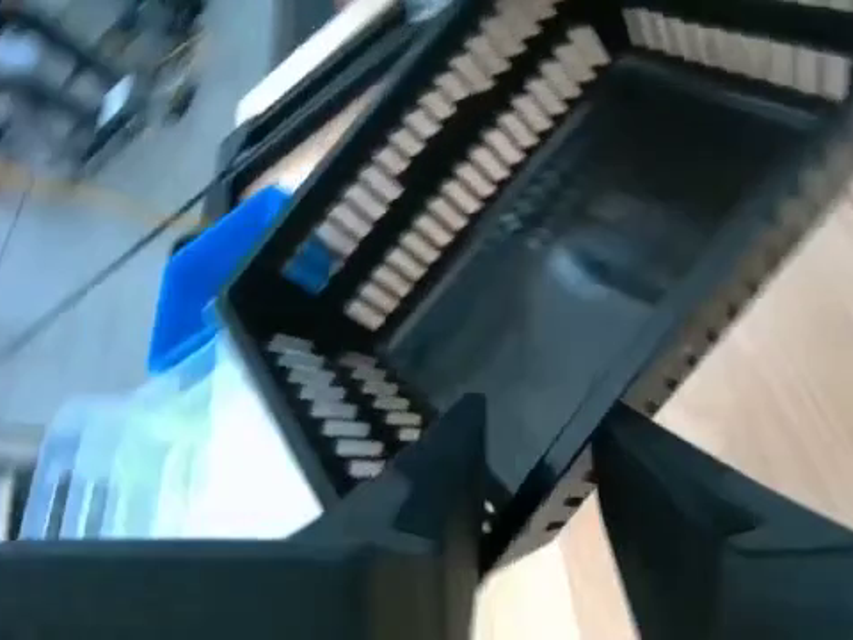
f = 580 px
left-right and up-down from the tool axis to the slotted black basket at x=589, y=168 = right 2.0 cm and up 4.0 cm
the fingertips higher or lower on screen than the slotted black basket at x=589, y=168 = lower
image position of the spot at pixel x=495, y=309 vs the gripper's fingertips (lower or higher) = higher
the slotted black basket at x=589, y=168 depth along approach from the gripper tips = 8.7 cm
